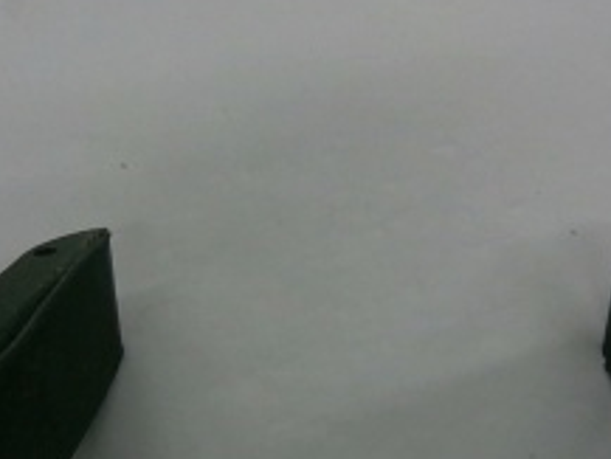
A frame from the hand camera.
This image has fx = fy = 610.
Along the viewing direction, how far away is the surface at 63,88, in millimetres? roughly 109 mm
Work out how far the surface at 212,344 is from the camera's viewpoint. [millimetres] roughly 87 mm
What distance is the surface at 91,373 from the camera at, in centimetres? roughly 9.4 cm
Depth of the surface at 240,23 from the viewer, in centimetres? roughly 11.7 cm
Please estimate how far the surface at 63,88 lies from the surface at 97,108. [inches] roughly 0.3 in
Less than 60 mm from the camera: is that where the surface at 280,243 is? no
